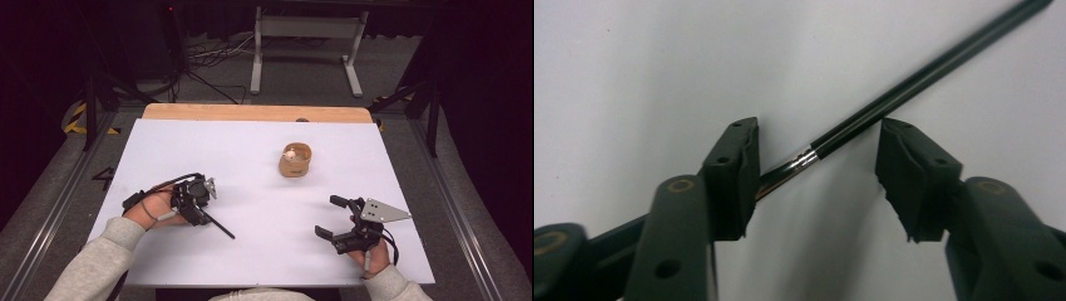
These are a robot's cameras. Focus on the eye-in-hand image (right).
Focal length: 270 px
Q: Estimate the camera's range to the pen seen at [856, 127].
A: 10.6 cm
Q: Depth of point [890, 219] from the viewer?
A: 11.2 cm
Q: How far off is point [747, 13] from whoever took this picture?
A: 10.3 cm
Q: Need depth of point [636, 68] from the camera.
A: 10.5 cm
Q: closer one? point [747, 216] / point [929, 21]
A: point [747, 216]
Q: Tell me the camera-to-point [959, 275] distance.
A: 6.7 cm
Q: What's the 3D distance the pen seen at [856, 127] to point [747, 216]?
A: 5.3 cm
